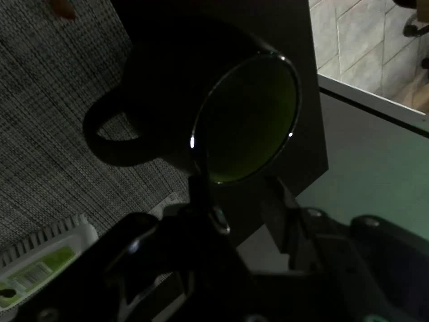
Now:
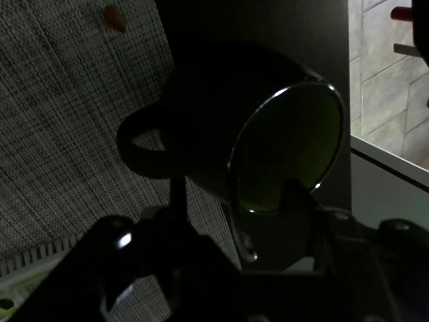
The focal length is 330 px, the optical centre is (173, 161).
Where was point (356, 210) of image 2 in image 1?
[334, 152]
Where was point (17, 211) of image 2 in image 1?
[1, 208]
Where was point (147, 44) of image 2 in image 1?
[100, 27]
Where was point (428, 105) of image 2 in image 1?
[405, 33]
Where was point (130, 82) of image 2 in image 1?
[89, 68]
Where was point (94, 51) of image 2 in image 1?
[47, 43]
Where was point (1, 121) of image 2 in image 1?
out of view
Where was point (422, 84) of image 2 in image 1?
[397, 11]
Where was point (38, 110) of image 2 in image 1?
[2, 110]
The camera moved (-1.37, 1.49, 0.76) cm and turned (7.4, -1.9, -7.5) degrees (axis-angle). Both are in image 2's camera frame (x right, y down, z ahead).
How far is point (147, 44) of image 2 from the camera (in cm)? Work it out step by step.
Match in image 1: (100, 27)
Lens distortion: small
Corrected for the turn = (100, 27) rotated by (-7.4, 1.9, 7.5) degrees = (129, 68)
Disparity in y = 68 - 44 = 24 px
Pixels from centre = 68 - 161 = -93 px
Depth = (focal length * move down - pixels from centre * move ahead) / disparity = (330 * 1.49 - (-93) * 0.76) / 24 = (491.7 - (-70.68)) / 24 = 562.38 / 24 = 23.4 cm
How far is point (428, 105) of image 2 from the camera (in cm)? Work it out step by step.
Match in image 1: (405, 33)
Lens distortion: small
Corrected for the turn = (405, 33) rotated by (-7.4, 1.9, 7.5) degrees = (425, 109)
Disparity in y = 109 - 105 = 4 px, too small to triangulate
Depth ≈ 176.6 cm
